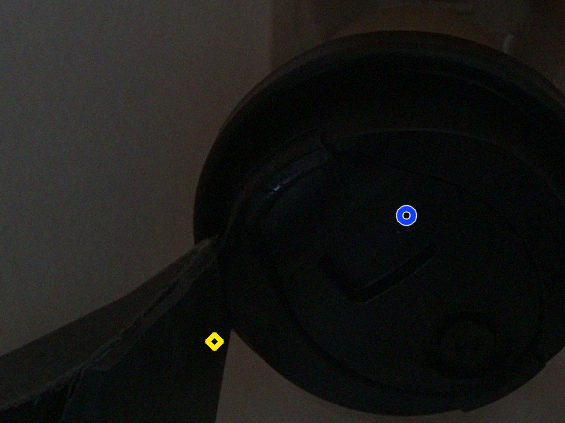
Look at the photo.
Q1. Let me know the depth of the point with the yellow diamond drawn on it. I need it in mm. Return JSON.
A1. {"estimate_mm": 135}

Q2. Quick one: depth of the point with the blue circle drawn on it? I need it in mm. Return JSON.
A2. {"estimate_mm": 131}

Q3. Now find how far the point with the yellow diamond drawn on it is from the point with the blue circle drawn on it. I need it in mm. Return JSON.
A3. {"estimate_mm": 42}

